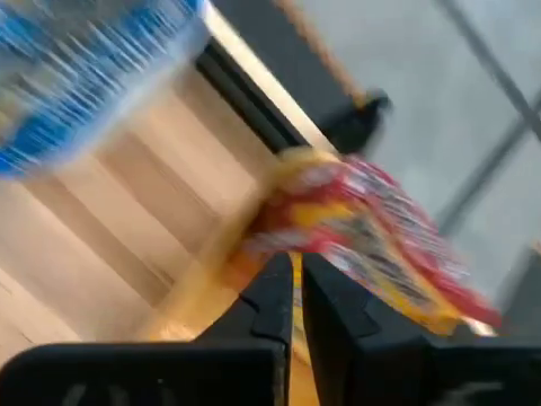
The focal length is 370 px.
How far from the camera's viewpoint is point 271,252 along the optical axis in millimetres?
226

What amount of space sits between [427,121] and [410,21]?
1.282ft

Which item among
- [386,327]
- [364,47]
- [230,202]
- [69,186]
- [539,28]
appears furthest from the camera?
[539,28]

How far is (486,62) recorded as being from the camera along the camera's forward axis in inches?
59.98

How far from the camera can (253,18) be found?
10.85 inches

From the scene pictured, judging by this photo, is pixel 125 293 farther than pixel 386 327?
Yes

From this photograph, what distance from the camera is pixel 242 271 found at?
0.267 metres

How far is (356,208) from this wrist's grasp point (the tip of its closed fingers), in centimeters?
9.1

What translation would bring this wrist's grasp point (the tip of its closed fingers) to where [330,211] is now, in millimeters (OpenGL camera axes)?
(23, 14, -86)

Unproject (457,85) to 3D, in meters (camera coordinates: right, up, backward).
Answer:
(0.747, 0.472, -1.464)

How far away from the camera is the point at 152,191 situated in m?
0.253

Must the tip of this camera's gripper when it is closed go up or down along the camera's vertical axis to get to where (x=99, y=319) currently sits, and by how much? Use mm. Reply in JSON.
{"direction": "down", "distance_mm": 58}

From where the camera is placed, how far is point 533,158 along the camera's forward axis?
5.179 ft

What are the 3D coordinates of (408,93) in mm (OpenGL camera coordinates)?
(522, 415, -1383)

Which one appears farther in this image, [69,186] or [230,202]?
[230,202]

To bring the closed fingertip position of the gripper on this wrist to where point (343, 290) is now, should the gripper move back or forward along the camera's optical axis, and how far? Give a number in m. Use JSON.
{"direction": "back", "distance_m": 0.031}

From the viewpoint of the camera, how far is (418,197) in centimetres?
136.7

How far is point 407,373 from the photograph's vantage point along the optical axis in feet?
0.147

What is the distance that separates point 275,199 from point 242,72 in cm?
10.5

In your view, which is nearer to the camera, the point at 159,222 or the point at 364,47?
the point at 159,222

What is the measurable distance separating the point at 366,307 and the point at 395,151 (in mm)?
1364

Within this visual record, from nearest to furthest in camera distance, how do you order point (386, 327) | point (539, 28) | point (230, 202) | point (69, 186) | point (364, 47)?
1. point (386, 327)
2. point (69, 186)
3. point (230, 202)
4. point (364, 47)
5. point (539, 28)

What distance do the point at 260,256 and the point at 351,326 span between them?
0.170m

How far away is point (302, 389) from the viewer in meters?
0.246

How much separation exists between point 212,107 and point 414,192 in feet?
4.051

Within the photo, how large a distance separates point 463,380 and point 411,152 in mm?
1443

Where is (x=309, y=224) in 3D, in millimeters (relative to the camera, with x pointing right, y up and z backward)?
(22, -12, -205)
